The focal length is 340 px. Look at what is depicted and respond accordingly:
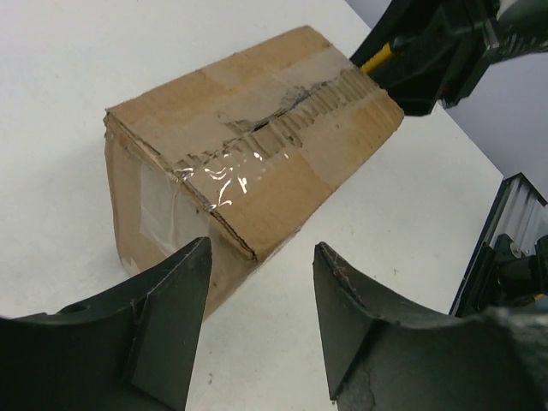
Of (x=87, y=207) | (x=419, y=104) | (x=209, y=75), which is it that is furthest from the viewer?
(x=87, y=207)

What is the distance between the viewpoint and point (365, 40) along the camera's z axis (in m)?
0.255

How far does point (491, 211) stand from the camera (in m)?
0.652

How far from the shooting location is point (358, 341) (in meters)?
0.070

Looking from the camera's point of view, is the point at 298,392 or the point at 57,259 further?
the point at 298,392

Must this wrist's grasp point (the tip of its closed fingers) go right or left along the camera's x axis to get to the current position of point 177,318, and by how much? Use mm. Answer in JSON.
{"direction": "left", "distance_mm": 23}

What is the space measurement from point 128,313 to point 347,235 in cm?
42.0

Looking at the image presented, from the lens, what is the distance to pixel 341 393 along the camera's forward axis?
3.48 inches

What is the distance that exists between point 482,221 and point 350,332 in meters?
0.663

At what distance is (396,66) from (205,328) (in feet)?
0.949

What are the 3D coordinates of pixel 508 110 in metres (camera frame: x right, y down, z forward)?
(0.490, -0.204, 0.690)

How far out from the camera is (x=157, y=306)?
0.276 feet

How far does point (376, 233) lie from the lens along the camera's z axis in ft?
1.614

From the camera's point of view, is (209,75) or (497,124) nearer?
(209,75)

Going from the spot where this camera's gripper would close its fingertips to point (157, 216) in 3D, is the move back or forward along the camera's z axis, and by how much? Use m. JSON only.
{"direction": "forward", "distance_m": 0.041}

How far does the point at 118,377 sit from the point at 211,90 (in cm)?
15.6

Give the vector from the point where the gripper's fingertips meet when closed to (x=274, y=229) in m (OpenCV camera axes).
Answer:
(0.006, -0.008, 0.010)

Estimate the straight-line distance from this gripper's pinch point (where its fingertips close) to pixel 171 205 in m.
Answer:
0.055

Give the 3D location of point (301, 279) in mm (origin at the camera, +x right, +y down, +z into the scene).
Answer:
(36, 85, 410)

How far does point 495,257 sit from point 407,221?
198mm

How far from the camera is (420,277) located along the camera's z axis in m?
0.499

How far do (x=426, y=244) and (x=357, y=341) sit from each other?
516 mm

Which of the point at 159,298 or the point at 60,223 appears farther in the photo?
the point at 60,223

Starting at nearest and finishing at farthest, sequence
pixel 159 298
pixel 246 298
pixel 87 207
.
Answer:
pixel 159 298
pixel 87 207
pixel 246 298

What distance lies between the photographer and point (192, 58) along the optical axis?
0.465 meters

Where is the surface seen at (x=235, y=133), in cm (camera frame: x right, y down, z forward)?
(-1.9, -4.0, 17.6)

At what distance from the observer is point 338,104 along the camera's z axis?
0.703ft
